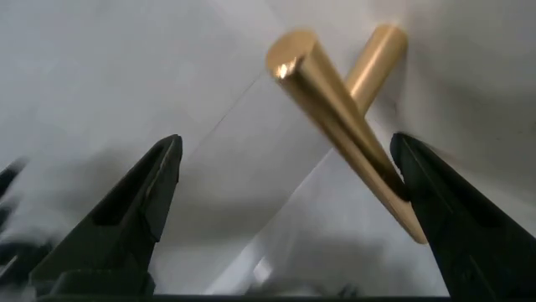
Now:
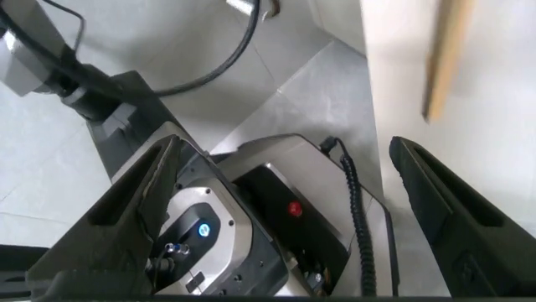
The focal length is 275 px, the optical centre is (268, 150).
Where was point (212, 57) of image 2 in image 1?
[209, 189]
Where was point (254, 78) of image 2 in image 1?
[261, 196]
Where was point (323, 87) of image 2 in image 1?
[341, 197]
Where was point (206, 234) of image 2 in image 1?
out of view
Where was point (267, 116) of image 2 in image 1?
[282, 227]
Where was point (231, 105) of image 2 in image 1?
[240, 224]
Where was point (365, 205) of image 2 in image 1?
out of view
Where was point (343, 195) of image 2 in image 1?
out of view
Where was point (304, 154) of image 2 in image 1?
out of view
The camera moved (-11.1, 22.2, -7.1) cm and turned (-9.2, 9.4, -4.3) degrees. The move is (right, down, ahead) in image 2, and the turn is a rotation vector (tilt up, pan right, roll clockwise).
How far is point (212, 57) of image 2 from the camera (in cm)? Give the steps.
Match in image 1: (209, 189)
Lens distortion: small
With the camera's turn undone = (209, 189) rotated by (9.2, -9.4, 4.3) degrees = (159, 139)
Disparity in y = 139 - 57 = 82 px
Pixels from centre = 139 - 150 = -11 px
Depth = (focal length * move down - pixels from centre * move ahead) / disparity = (275 * 22.2 - (-11) * (-7.1)) / 82 = (6105 - 78.1) / 82 = 6026.9 / 82 = 73.5 cm
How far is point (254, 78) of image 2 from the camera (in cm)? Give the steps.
Match in image 1: (261, 196)
Lens distortion: small
With the camera's turn undone = (261, 196) rotated by (9.2, -9.4, 4.3) degrees = (214, 149)
Disparity in y = 149 - 78 = 71 px
Pixels from centre = 149 - 150 = -1 px
Depth = (focal length * move down - pixels from centre * move ahead) / disparity = (275 * 22.2 - (-1) * (-7.1)) / 71 = (6105 - 7.1) / 71 = 6097.9 / 71 = 85.9 cm
